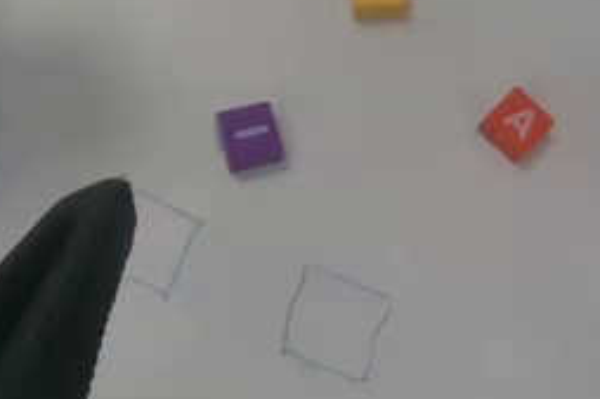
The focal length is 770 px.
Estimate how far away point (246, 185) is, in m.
0.413
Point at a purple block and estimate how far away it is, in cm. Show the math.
Position in the image: (249, 121)
Edge pixels: (242, 106), (257, 166)
Apparent size = √((257 − 242)² + (166 − 106)²) = 62 px
Actual size ≈ 3.3 cm
Depth = focal length × actual size ÷ apparent size = 770 × 3.3 ÷ 62 = 41.0 cm
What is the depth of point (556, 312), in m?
0.424
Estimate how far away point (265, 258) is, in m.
0.407
